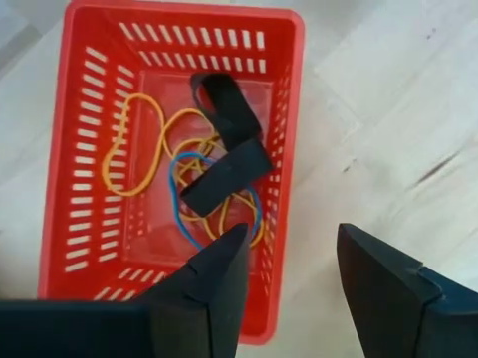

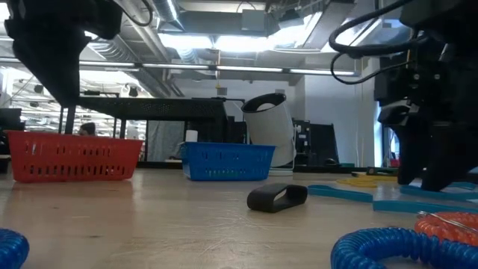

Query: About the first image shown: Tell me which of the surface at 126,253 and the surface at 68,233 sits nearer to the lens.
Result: surface at 68,233
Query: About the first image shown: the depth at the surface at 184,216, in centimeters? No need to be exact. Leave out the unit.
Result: 20
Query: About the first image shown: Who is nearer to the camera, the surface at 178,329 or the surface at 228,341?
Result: surface at 178,329
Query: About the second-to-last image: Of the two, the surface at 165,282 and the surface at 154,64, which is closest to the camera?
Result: surface at 165,282
